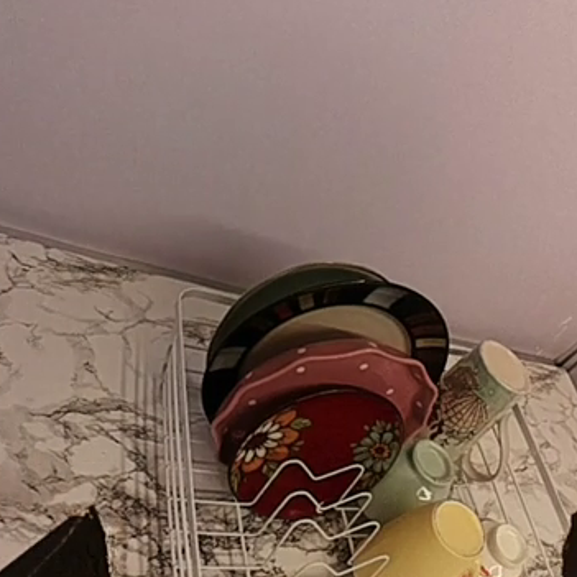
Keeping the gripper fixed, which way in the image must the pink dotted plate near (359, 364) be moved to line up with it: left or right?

left

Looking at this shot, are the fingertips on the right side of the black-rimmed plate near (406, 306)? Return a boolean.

false

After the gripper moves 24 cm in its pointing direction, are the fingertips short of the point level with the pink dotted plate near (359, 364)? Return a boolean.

true

